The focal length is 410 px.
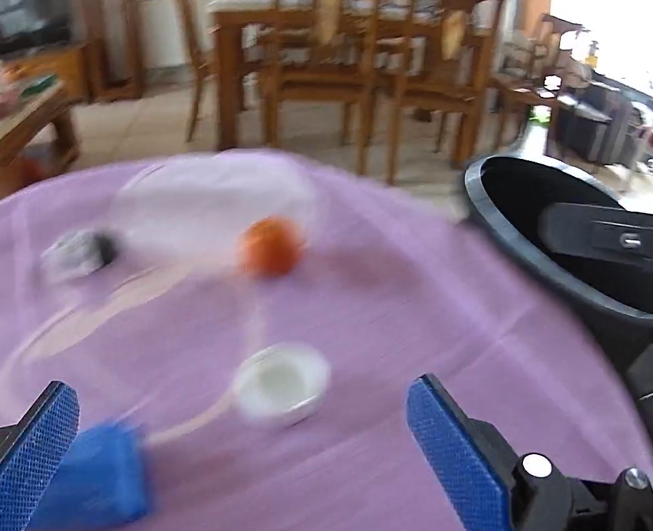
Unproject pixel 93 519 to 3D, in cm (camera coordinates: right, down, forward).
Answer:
(-8.4, 9.9, 11.7)

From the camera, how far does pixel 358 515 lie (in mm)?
149

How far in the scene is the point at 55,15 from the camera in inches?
87.23

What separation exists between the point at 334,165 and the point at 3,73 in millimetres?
1691

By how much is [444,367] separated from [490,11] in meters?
1.752

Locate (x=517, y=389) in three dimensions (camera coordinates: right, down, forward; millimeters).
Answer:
(108, 65, 202)

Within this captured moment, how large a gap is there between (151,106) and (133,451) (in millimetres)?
2856

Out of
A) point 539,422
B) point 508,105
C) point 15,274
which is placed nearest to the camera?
point 539,422

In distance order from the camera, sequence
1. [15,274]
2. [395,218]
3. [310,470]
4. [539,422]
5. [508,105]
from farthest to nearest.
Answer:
1. [508,105]
2. [395,218]
3. [15,274]
4. [539,422]
5. [310,470]

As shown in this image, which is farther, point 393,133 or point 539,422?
point 393,133

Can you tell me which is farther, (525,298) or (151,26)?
(151,26)

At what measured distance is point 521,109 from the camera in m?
2.684

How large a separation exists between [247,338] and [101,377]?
3.14 inches

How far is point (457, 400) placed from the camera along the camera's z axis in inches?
7.74

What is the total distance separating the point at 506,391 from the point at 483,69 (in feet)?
5.809

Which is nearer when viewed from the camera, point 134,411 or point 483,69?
point 134,411

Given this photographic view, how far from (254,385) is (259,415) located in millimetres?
17

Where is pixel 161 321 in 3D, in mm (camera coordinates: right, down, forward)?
(-91, 31, 214)

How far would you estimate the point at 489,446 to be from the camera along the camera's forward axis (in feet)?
0.255

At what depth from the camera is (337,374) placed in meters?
0.205

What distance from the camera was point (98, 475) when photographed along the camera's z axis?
13.0 centimetres

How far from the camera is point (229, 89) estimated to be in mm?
1752

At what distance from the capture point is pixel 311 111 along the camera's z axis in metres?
2.531
